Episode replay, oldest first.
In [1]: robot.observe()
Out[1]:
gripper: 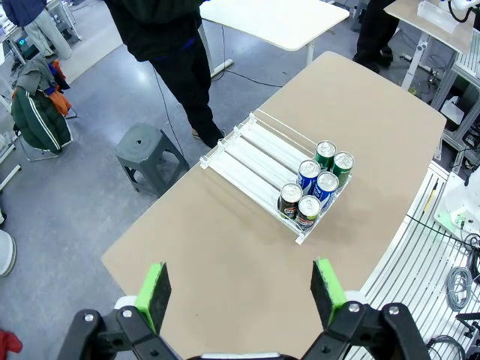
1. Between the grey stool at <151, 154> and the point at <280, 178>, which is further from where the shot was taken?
The grey stool at <151, 154>.
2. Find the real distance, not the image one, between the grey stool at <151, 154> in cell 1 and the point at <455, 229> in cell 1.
1.49 metres.
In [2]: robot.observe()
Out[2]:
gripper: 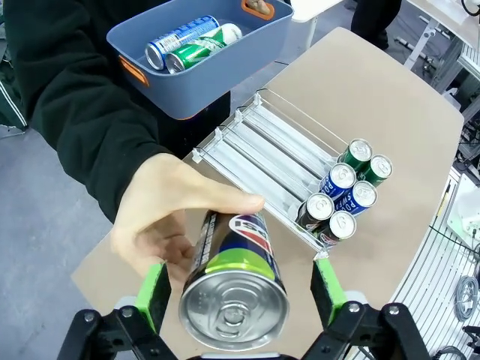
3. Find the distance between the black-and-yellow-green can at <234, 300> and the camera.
0.11 metres.
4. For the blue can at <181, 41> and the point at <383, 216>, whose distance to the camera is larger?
The point at <383, 216>.
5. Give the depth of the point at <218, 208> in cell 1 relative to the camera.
0.75 metres.
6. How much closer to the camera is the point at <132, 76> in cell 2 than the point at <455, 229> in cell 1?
0.36 metres.
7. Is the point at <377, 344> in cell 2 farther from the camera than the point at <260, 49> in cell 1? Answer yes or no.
No.
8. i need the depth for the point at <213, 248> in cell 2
0.14 metres.
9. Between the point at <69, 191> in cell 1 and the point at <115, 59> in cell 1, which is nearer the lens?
The point at <69, 191> in cell 1.
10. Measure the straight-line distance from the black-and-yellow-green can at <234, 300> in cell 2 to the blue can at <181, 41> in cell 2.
0.40 metres.
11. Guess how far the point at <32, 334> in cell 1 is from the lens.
1.31 metres.
